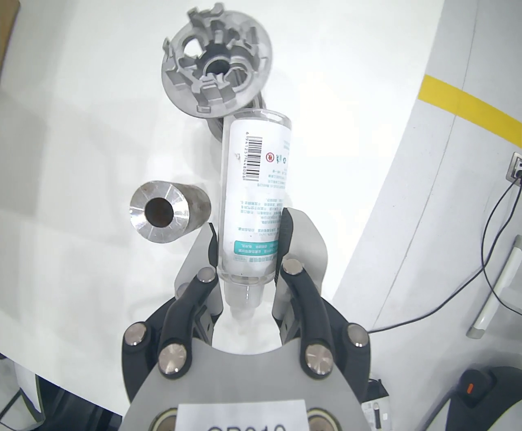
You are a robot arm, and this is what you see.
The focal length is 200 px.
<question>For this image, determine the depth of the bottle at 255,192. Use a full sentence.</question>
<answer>In this image, the depth of the bottle at 255,192 is roughly 96mm.</answer>
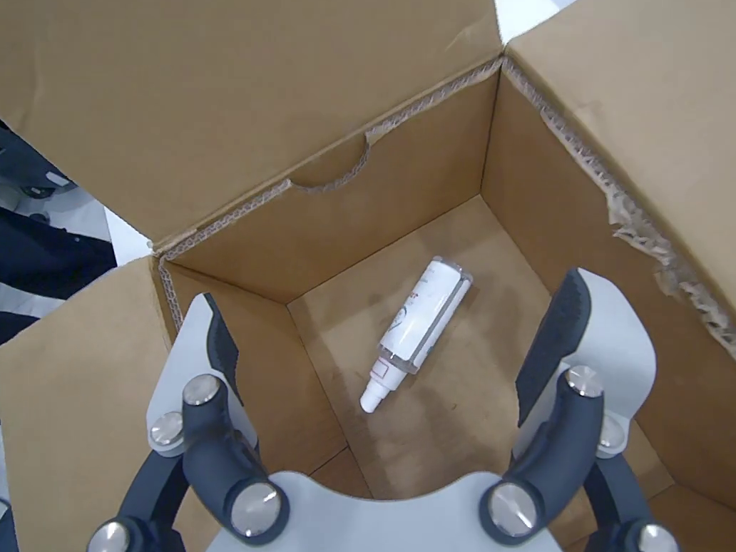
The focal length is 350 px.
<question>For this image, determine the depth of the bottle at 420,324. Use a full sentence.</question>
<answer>In this image, the depth of the bottle at 420,324 is roughly 270mm.</answer>
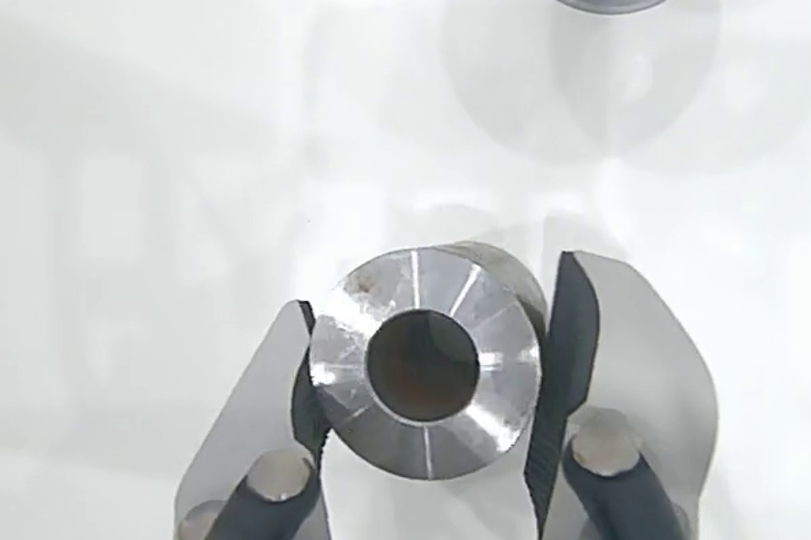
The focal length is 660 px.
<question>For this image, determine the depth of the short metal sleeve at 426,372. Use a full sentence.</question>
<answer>In this image, the depth of the short metal sleeve at 426,372 is roughly 111mm.</answer>
